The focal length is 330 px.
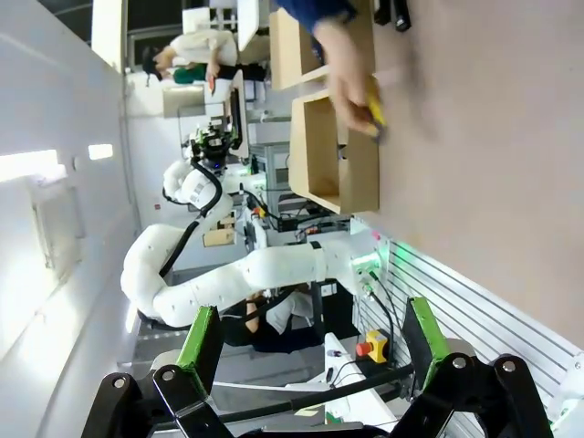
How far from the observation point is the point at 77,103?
3.05 meters

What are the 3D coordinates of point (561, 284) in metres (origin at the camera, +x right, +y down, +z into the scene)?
(0.288, 0.062, 0.268)

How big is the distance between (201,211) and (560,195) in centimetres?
96.2

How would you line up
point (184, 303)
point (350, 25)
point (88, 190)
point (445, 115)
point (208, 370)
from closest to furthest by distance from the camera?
point (208, 370), point (445, 115), point (350, 25), point (184, 303), point (88, 190)

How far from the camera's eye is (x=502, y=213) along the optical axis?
13.76 inches

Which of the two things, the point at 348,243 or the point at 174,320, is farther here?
the point at 348,243

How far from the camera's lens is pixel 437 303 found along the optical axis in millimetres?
708

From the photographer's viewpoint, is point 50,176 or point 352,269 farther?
point 50,176

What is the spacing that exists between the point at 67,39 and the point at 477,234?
416.2 centimetres

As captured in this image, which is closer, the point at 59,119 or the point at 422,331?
the point at 422,331

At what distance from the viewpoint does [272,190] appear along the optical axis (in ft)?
7.99

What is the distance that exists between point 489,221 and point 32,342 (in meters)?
2.56

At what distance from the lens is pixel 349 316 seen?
241.7 centimetres

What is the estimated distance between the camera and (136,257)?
0.86 meters

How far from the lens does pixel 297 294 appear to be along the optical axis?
2884 millimetres

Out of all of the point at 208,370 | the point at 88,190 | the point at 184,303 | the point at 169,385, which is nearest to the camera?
the point at 169,385

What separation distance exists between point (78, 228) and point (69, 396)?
5.424 feet

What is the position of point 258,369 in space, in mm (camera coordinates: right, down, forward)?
(-422, 1803, 3920)

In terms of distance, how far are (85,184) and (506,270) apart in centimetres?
385.1

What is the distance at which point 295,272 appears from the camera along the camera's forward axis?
2.888 feet

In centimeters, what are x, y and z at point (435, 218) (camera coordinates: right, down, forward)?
(22.0, -1.1, 47.9)

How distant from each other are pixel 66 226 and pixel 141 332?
1.81m

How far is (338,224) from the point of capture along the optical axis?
9.012 ft
